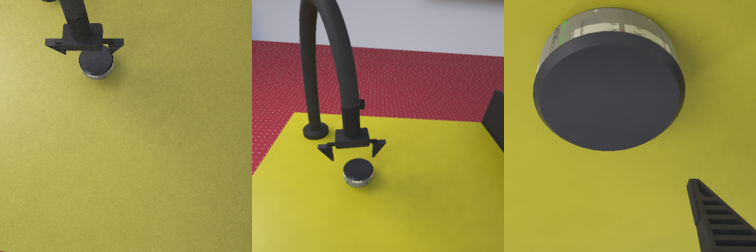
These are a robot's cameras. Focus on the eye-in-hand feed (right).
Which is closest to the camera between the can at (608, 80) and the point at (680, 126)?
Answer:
Comparing how far the can at (608, 80) and the point at (680, 126) are from the camera, the nearer is the can at (608, 80).
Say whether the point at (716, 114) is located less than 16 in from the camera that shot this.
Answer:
yes
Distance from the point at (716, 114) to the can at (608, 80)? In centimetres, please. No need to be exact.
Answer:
distance from the can at (608, 80) to the point at (716, 114) is roughly 11 cm
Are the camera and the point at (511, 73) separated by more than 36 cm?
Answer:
no
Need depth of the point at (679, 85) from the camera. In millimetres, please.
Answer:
The z-distance from the camera to the point at (679, 85) is 158 mm.
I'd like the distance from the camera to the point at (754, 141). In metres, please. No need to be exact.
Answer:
Seen from the camera, the point at (754, 141) lies at a depth of 0.25 m.
